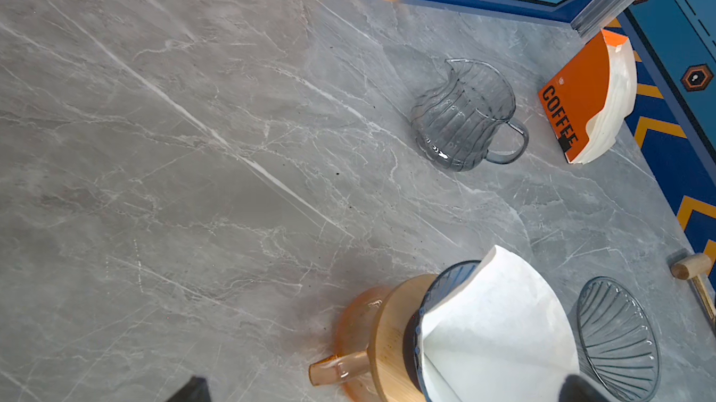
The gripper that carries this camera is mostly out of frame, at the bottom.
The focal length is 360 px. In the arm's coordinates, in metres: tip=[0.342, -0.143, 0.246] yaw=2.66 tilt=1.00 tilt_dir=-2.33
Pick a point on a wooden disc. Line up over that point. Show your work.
Wooden disc: pixel (402, 397)
Spot straight below the gripper: (265, 395)
Error right in the image ≈ 0.071 m
Error up in the image ≈ -0.001 m
Image right, in the arm's axes = (cos(yaw), sin(yaw)) = (cos(2.66), sin(2.66)) = (-0.886, 0.463)
Image up, in the arm's axes = (-sin(yaw), cos(yaw)) = (-0.463, -0.886)
Move = error right × image right + error up × image up = 0.071 × (-0.886, 0.463) + (-0.001) × (-0.463, -0.886) = (-0.062, 0.034) m
Goal = tip + move = (0.342, -0.143) + (-0.062, 0.034) = (0.280, -0.109) m
Length of the move = √((-0.062)² + 0.034²) = 0.071 m
Lined up to begin with (within 0.02 m)? 0.071 ≥ 0.02, so no
